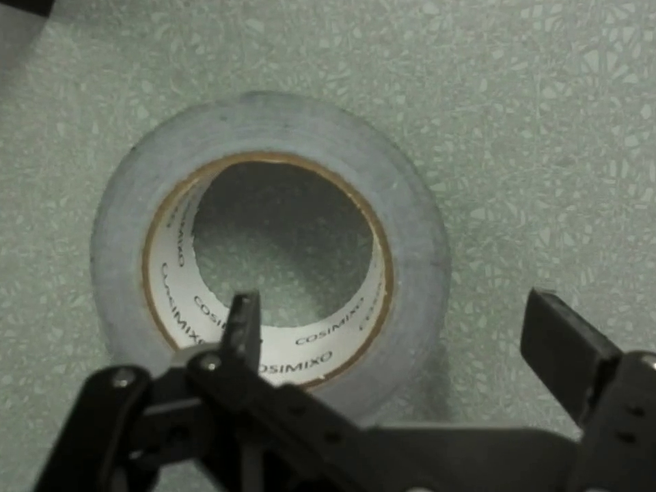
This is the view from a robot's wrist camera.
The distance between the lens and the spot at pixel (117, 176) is 154 millimeters.
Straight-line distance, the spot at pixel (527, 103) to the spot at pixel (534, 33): 25 millimeters.
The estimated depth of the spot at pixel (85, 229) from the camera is 211 millimeters.
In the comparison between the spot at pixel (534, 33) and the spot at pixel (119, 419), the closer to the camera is the spot at pixel (119, 419).
